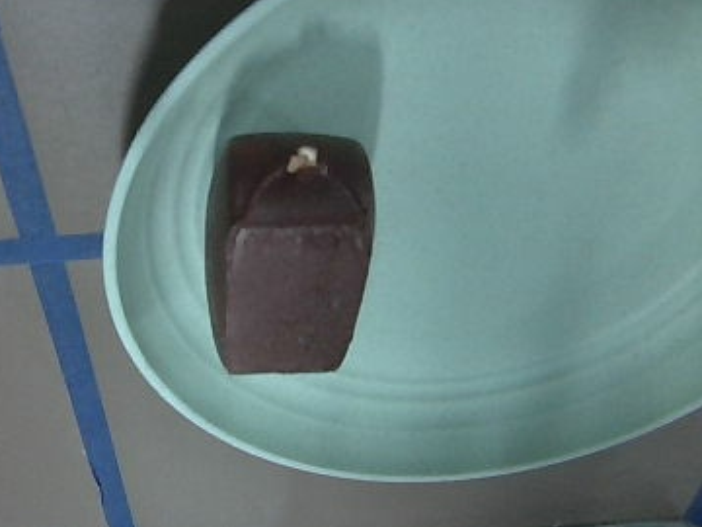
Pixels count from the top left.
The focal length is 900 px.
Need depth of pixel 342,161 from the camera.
19.2 centimeters
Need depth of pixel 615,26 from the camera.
21.2 centimeters
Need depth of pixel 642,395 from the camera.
29.4 centimeters
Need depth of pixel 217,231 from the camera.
19.5 centimeters
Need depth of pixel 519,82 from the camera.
21.9 centimeters
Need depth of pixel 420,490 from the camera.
35.8 centimeters
